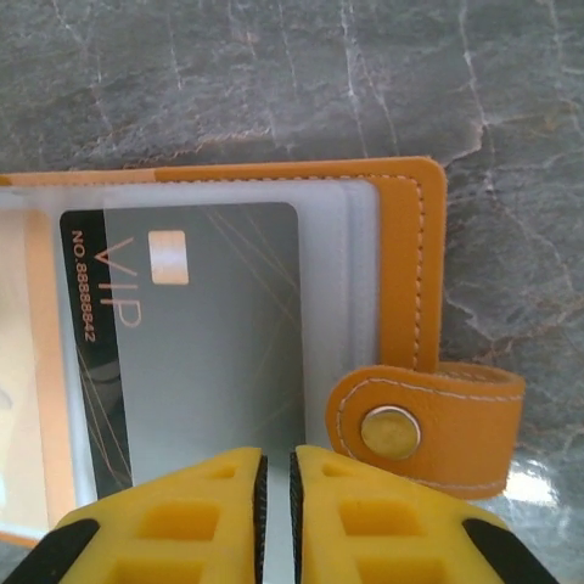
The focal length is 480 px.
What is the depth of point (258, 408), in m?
0.098
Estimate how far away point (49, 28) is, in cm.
10.9
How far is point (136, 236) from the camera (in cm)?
9.9
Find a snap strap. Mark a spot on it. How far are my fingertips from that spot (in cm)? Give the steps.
Where the fingertips would meet: pixel (279, 466), depth ≈ 9.3 cm
Snap strap: pixel (425, 420), depth ≈ 7.9 cm
Ahead = object depth - fingertip depth = 7.9 - 9.3 = -1.4 cm
Right of the fingertips ≈ 2.4 cm
Down from the fingertips ≈ -1.3 cm
Straight-line distance = √(ahead² + right² + down²) = √((-1.4)² + 2.4² + (-1.3)²) = 3.1 cm
